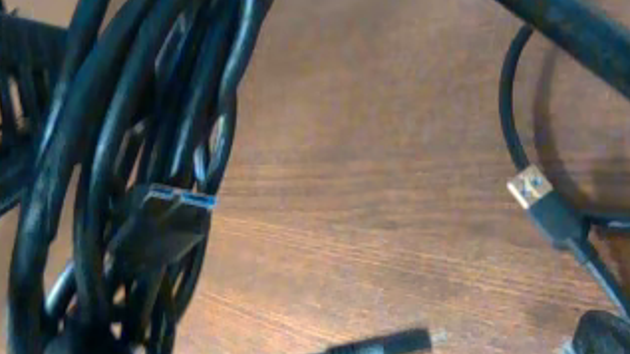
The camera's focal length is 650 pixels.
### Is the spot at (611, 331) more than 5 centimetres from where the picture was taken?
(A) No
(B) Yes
(B) Yes

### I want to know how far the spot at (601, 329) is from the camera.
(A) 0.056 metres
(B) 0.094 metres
(B) 0.094 metres

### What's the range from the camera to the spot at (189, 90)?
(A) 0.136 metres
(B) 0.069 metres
(A) 0.136 metres

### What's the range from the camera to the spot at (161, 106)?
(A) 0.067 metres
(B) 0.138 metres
(B) 0.138 metres

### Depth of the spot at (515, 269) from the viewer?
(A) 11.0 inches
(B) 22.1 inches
(A) 11.0 inches

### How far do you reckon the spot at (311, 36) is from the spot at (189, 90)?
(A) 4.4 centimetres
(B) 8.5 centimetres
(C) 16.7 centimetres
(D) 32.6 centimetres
(D) 32.6 centimetres

